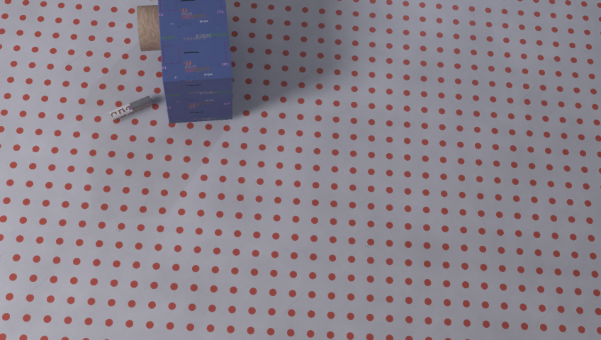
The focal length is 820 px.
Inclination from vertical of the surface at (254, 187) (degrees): 90°
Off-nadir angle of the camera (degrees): 23°
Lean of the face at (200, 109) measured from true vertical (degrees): 0°
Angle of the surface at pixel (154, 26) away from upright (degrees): 61°
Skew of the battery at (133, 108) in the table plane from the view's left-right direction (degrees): 27°
